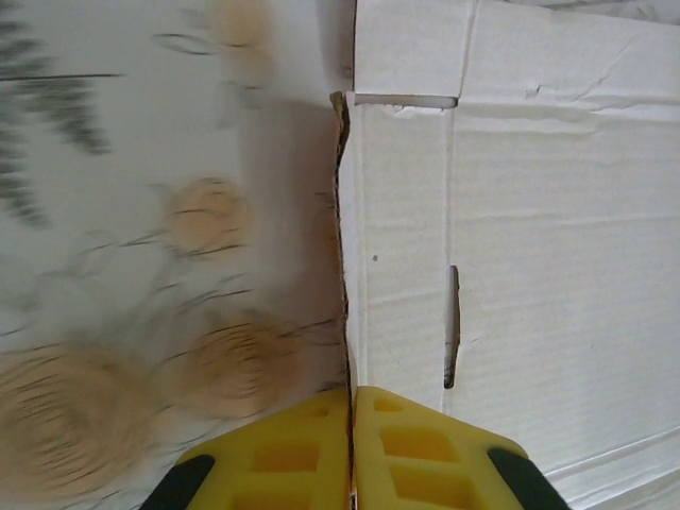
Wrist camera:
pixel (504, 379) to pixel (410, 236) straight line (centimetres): 6.1
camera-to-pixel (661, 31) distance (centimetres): 13.8
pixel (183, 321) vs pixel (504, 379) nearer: pixel (183, 321)
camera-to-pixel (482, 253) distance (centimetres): 12.6
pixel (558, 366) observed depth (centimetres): 14.2
